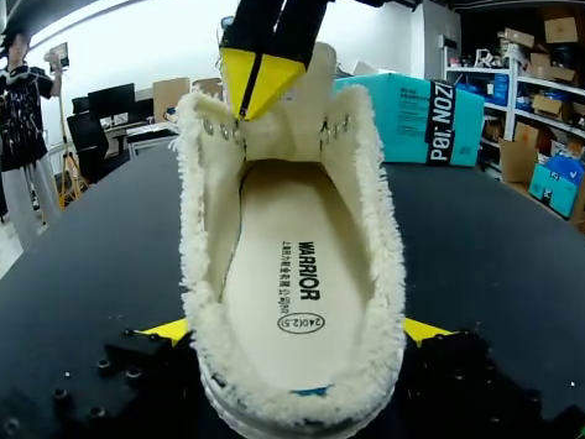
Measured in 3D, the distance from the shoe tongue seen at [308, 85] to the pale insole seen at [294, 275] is 114 millimeters.
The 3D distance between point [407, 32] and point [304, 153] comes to 3650 millimeters.
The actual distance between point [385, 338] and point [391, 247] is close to 31 millimeters.
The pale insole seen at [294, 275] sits 120 millimeters from the camera.
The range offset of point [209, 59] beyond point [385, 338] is 2546 millimeters.
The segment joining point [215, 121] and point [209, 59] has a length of 3269 millimeters.
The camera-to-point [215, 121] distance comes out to 128 millimeters.
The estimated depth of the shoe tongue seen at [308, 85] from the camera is 148 millimeters.
